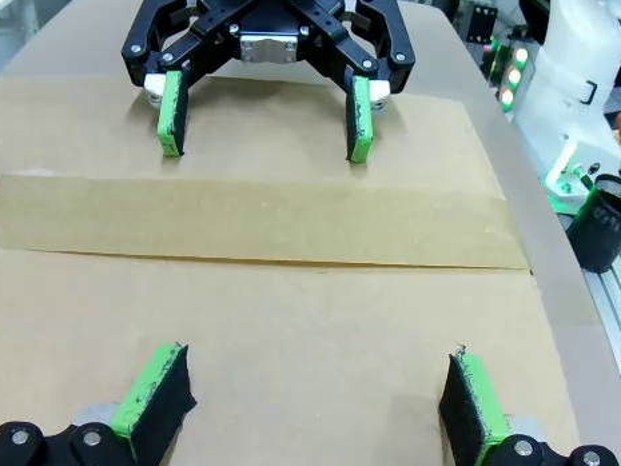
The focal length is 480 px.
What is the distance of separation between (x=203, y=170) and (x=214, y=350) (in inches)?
3.59

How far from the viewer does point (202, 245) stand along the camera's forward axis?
18.0 centimetres

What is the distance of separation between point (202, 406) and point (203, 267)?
0.055 metres

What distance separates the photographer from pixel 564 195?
0.550m

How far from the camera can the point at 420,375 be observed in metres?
0.150

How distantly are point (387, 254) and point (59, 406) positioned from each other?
0.130 m

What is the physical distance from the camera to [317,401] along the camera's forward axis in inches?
5.54

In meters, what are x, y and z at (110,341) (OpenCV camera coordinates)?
(-0.066, 0.035, 0.147)

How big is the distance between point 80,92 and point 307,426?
0.229 metres

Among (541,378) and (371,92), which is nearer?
(541,378)

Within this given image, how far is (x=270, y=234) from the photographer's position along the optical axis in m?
0.187

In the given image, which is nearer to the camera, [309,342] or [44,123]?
[309,342]

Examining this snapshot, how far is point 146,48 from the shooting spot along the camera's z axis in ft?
0.695

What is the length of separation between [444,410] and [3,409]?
0.455ft

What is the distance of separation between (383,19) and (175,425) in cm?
22.0

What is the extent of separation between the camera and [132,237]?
0.590 ft

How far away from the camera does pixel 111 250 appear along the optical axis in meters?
0.174

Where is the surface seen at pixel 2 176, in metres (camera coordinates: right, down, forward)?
(-0.149, -0.029, 0.200)

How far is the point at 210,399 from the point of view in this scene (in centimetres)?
13.7

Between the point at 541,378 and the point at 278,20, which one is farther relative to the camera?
the point at 278,20

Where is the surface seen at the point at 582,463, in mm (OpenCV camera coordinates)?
(58, 48, 83)
